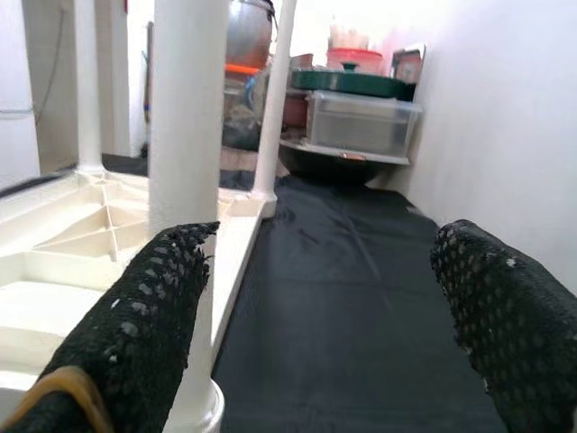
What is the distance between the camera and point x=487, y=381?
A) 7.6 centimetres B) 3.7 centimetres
A

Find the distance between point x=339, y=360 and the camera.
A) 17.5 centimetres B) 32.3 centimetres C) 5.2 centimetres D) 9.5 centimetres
B

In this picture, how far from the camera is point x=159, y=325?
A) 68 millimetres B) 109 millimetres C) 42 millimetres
A

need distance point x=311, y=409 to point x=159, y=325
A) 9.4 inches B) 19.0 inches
A

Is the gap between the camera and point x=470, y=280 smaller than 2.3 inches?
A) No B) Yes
A

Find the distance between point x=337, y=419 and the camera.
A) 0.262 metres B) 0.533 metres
A

